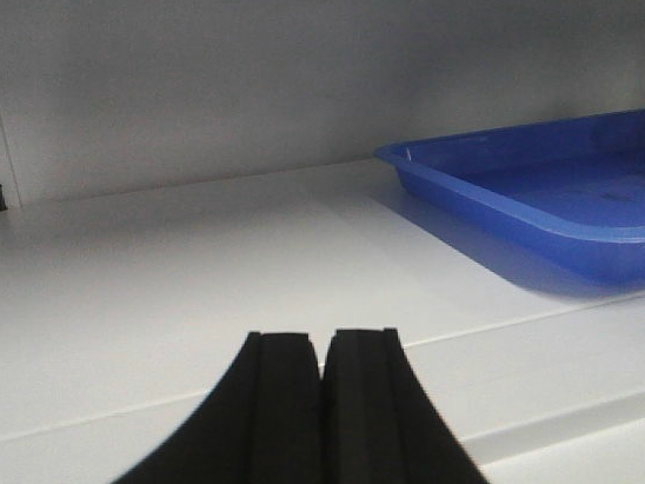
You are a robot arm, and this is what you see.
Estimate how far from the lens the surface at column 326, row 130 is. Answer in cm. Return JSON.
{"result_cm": 57}
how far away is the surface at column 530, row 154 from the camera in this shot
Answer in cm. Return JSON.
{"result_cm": 49}
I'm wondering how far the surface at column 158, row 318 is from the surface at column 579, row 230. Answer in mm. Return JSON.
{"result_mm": 191}
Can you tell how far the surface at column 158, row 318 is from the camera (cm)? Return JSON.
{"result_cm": 27}
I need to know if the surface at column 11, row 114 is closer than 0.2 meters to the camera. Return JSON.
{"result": false}
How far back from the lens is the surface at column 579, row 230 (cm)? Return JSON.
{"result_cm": 25}
